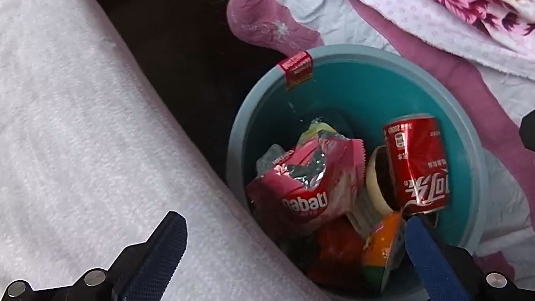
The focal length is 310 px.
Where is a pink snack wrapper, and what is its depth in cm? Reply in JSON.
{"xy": [312, 186], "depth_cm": 21.1}
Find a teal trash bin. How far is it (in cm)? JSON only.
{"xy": [364, 86], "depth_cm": 31.5}
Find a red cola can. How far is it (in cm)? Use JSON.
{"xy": [414, 142], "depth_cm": 27.1}
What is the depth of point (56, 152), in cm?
14.8
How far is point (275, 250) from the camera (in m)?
0.15
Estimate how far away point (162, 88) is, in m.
0.78
